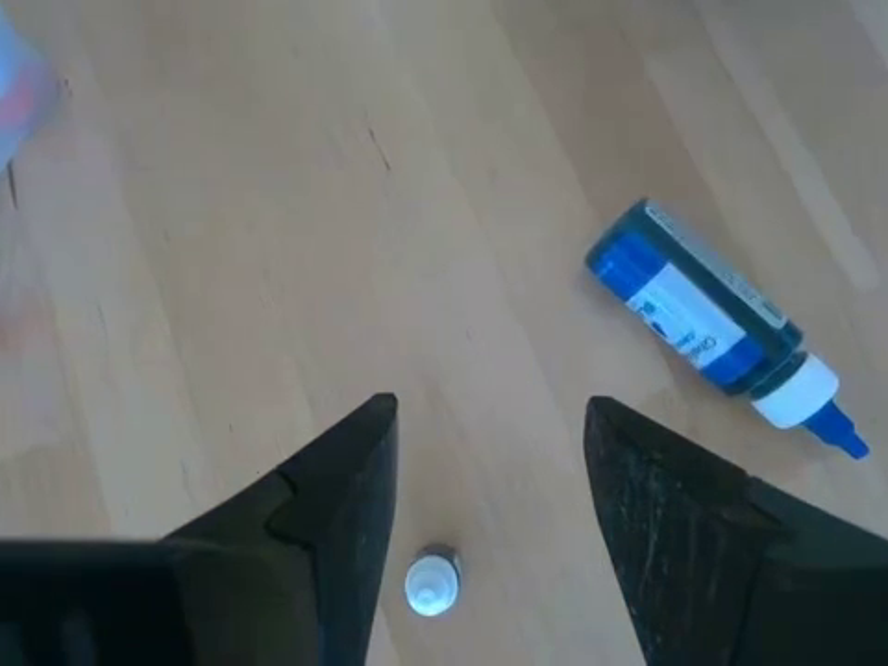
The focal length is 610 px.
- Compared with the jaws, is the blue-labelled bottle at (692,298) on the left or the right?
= right
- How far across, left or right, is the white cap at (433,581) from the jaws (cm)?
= left 1.1
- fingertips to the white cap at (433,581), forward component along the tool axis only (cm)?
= 6.4
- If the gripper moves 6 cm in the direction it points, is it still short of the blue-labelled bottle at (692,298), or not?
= yes
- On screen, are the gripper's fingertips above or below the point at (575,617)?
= above
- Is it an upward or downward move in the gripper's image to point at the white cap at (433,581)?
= down
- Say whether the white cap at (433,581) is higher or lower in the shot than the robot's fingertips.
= lower
